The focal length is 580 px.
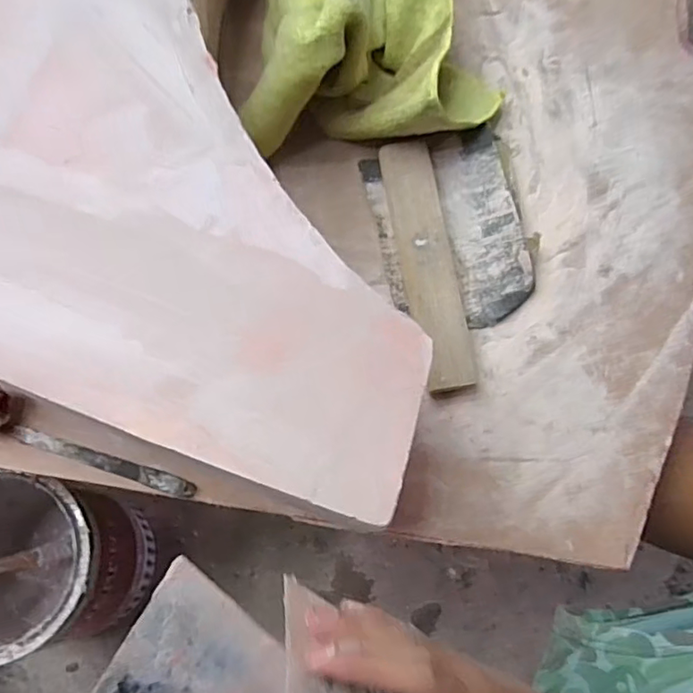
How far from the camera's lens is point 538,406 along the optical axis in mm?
435

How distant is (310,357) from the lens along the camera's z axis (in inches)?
12.18

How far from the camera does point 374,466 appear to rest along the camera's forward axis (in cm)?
29.1

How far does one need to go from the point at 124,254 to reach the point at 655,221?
1.316 ft

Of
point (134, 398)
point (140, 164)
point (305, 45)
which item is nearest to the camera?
point (134, 398)

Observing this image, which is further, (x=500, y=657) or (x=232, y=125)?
(x=500, y=657)

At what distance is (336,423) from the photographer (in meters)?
0.298

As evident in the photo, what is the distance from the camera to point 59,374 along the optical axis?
0.300 metres

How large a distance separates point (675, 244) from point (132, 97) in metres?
0.403

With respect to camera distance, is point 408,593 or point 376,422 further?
point 408,593

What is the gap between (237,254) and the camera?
0.322m

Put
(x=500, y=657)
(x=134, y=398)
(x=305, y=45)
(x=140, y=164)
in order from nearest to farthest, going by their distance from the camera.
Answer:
(x=134, y=398), (x=140, y=164), (x=305, y=45), (x=500, y=657)

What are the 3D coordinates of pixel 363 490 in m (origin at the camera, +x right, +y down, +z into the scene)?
(0.008, 0.074, 0.288)

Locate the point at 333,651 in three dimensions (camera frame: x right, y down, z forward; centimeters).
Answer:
(-0.6, 14.1, 25.0)

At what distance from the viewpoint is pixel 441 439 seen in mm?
429

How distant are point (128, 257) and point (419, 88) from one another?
251mm

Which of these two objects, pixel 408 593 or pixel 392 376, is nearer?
pixel 392 376

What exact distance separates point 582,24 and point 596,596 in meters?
0.574

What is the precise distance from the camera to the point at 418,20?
1.637ft

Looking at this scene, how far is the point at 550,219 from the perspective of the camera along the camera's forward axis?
1.580ft

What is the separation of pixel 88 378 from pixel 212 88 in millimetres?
179

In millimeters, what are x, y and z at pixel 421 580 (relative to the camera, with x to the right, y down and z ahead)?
(87, 273, 641)

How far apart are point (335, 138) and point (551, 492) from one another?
0.325 m
